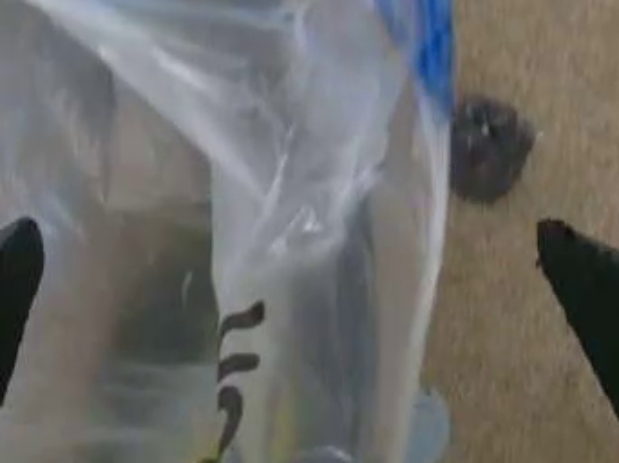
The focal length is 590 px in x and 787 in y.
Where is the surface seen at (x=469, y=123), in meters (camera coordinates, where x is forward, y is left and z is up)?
(0.448, -0.115, 0.059)

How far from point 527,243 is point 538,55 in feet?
0.353

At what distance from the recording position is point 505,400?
0.403m

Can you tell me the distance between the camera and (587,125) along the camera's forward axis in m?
0.437

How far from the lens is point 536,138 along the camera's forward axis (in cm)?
43.9

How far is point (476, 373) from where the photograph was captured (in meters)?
0.409

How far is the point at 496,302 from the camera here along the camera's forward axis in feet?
1.371

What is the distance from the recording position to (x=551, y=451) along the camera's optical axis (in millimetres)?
393

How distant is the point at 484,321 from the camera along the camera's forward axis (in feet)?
1.365

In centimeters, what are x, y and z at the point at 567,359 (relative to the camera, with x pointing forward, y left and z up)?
(40.4, -16.5, -6.2)

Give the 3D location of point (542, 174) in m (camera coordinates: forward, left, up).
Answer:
(0.434, -0.160, 0.030)

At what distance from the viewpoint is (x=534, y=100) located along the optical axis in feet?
1.461

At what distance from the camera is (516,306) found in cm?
41.5
